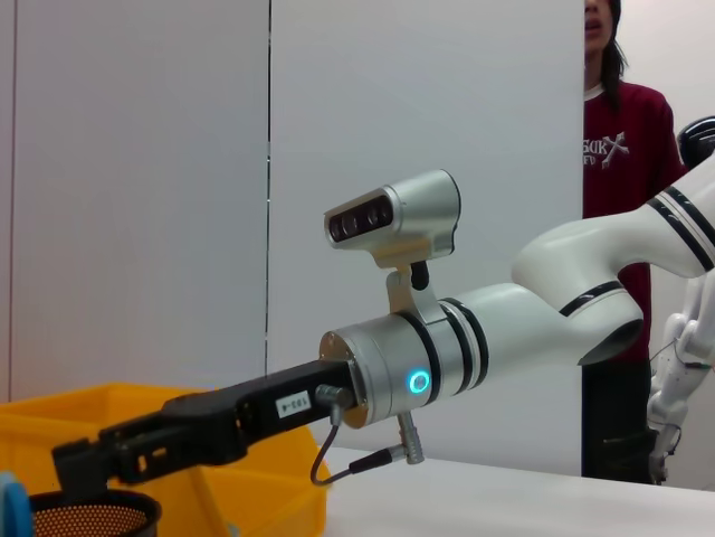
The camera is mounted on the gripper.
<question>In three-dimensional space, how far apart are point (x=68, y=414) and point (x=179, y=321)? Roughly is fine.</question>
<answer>around 21 centimetres</answer>
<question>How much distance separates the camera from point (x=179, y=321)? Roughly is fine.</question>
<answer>around 75 centimetres</answer>
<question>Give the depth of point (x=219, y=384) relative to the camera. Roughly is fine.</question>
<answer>around 83 centimetres</answer>
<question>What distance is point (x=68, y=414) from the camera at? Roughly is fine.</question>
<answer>around 56 centimetres</answer>
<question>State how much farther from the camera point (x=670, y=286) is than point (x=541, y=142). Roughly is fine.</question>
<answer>around 157 centimetres</answer>
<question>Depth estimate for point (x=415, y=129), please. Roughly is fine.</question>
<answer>around 86 centimetres</answer>
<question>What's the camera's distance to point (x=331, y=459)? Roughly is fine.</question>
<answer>around 82 centimetres</answer>
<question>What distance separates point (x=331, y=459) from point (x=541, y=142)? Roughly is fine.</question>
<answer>around 46 centimetres</answer>
